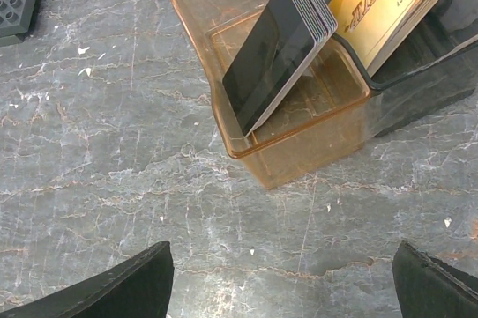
[request] Left of the end effector or right of it, where's the amber translucent compartment box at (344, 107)?
[reply] right
[request] How far ahead of your fingertips is the amber translucent compartment box, counting only the way the gripper faces?
[reply] 0.082 meters
